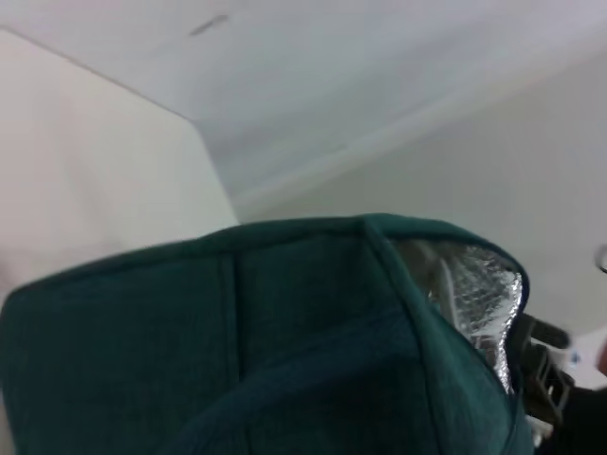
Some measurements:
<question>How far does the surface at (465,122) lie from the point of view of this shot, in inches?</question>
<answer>approx. 57.1 inches</answer>
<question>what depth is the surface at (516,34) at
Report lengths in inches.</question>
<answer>approx. 38.1 inches</answer>
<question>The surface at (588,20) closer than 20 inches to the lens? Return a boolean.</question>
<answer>false</answer>
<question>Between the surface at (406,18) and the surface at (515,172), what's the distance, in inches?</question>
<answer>approx. 32.8 inches</answer>
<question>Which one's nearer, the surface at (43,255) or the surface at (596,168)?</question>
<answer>the surface at (43,255)</answer>
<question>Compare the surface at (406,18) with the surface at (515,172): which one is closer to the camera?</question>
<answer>the surface at (406,18)</answer>
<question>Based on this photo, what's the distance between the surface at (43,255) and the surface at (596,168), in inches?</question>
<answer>approx. 54.4 inches</answer>
